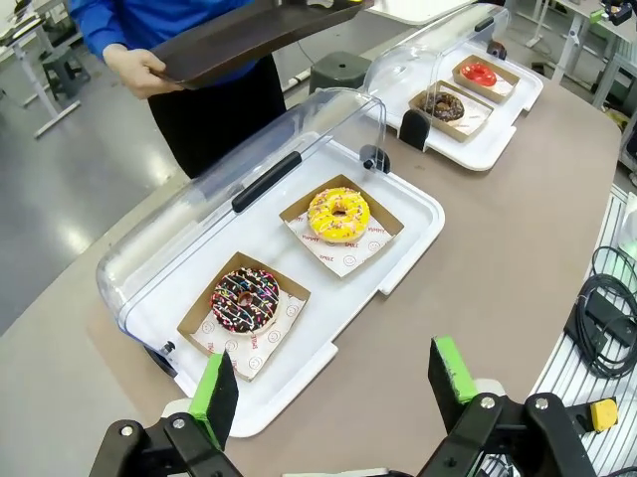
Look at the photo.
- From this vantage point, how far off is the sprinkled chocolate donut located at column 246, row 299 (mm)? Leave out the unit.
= 470
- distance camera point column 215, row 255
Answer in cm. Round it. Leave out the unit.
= 54
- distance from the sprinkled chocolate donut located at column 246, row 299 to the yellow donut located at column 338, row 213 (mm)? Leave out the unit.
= 201
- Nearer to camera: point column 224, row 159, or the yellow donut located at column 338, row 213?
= point column 224, row 159
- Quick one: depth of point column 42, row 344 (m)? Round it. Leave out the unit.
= 1.16
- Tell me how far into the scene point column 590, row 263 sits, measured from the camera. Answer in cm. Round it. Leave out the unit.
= 66
